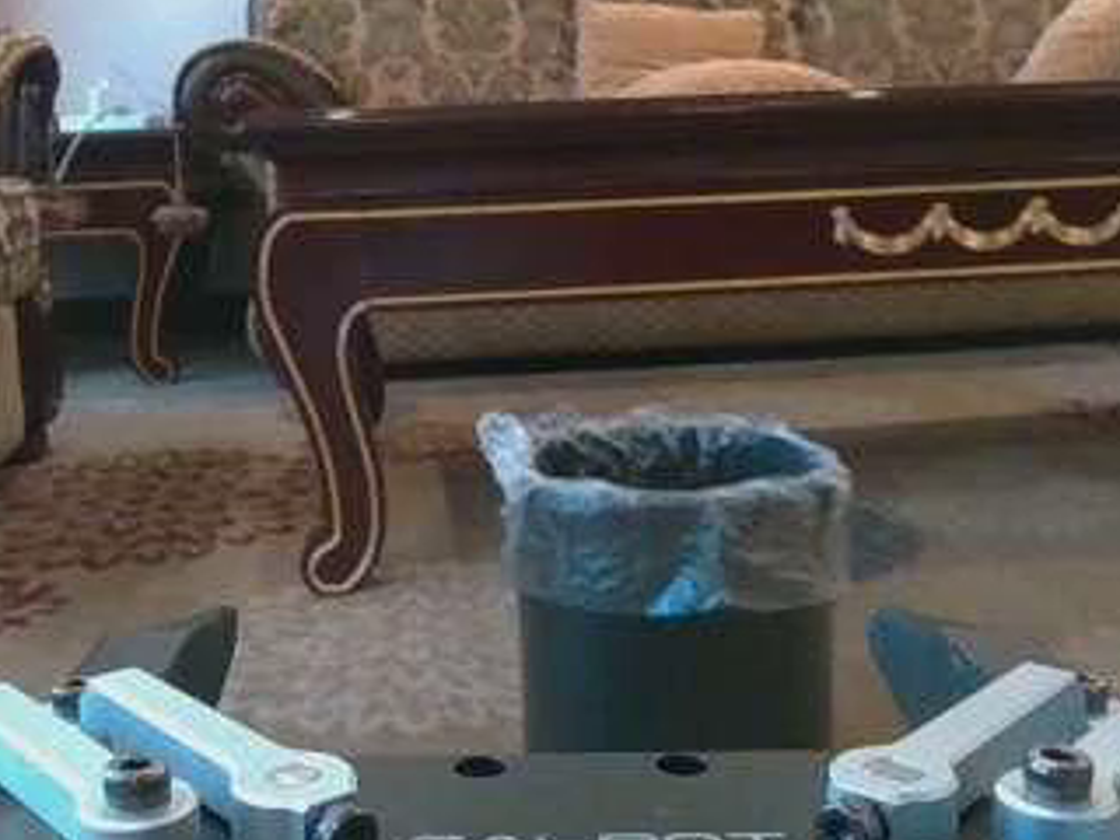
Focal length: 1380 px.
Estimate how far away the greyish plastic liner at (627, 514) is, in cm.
88.5
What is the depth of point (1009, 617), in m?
1.342
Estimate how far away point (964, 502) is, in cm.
173.0
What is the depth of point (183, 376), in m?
2.872
